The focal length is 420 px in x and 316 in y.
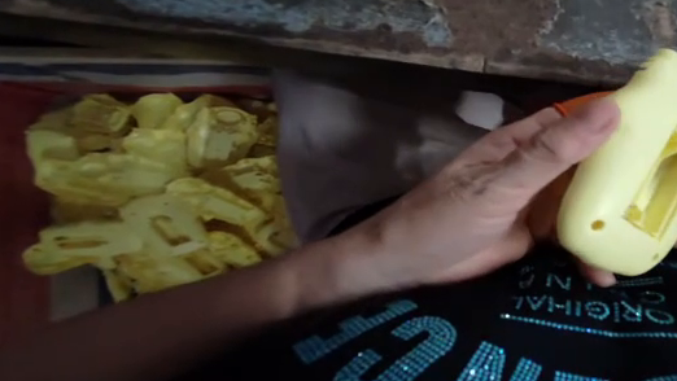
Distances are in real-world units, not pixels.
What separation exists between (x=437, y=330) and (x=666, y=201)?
10.0cm

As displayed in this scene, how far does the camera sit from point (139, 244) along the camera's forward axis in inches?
32.26

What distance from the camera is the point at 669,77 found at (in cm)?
12.0

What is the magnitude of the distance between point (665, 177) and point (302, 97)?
33.7 centimetres

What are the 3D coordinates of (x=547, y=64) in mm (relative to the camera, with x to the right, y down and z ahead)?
(93, -84, 191)

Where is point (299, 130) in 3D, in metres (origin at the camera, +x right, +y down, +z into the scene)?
(-0.030, -0.066, 0.410)

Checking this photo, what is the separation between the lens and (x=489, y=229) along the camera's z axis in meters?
0.151

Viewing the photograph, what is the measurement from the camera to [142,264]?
886 mm

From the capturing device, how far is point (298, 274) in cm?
19.4

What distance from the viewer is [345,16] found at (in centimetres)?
22.7

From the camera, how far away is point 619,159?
118mm

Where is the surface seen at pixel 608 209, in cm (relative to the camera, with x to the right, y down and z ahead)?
(7.9, 1.0, 11.7)

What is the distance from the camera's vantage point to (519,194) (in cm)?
13.7

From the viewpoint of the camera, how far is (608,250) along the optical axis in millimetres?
120
